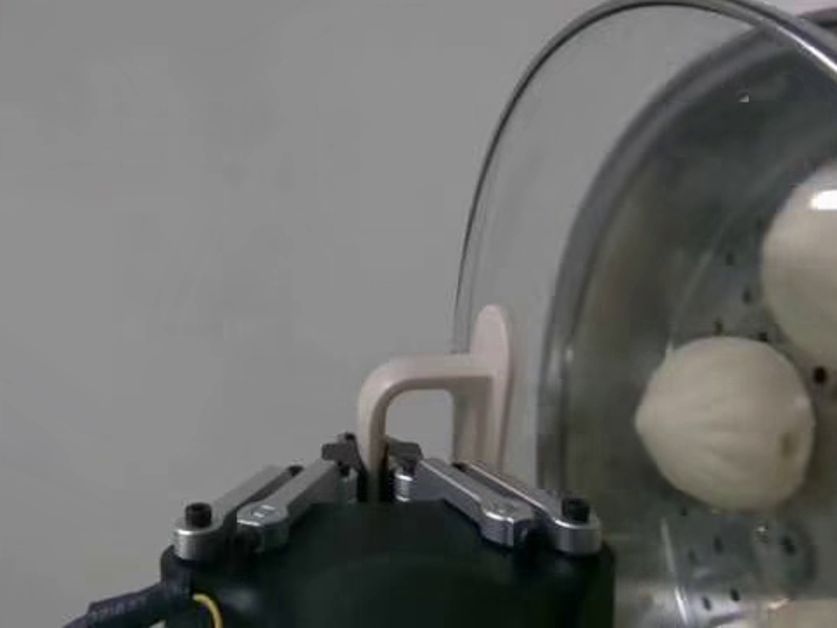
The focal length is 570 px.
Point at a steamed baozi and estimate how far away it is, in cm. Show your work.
Location: (727, 421)
Endpoints: (696, 497), (764, 344)
Size in the image = √((764 - 696)² + (497 - 344)²) = 167 px
Physical size ≈ 7.4 cm
Distance from the camera = focal length · physical size / size in the image = 570 · 7.4 / 167 = 25.3 cm
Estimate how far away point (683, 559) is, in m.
0.293
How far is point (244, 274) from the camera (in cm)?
53.3
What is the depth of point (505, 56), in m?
0.498
